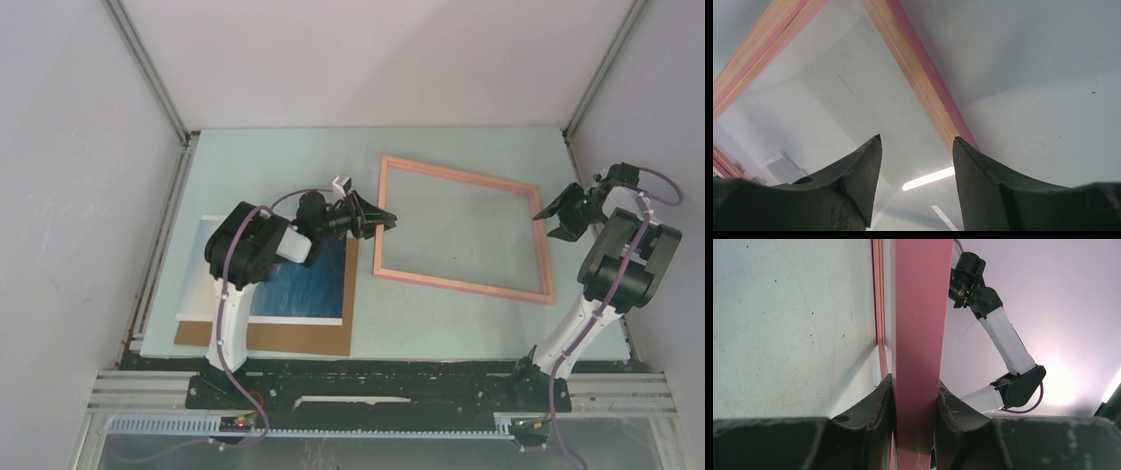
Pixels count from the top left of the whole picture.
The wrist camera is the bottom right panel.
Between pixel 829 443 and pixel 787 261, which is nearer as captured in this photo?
pixel 829 443

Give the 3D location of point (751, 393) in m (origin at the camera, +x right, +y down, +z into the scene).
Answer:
(-0.109, 0.025, 0.133)

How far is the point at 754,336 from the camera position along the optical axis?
134 millimetres

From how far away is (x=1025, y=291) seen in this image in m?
0.673

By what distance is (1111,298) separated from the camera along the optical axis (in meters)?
0.682

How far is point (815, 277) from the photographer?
208 millimetres

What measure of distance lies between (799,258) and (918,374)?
0.164 meters

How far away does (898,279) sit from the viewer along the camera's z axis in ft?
0.245

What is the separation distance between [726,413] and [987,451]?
0.476 feet

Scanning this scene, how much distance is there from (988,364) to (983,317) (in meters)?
0.328

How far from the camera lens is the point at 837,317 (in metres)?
0.271

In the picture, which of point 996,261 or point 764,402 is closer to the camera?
point 764,402

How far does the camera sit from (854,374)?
1.169ft

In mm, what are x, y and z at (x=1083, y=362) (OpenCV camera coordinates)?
(642, 29, 793)

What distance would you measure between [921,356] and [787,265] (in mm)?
148

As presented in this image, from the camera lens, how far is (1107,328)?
0.731m

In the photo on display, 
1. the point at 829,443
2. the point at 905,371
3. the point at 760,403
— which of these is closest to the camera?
the point at 829,443
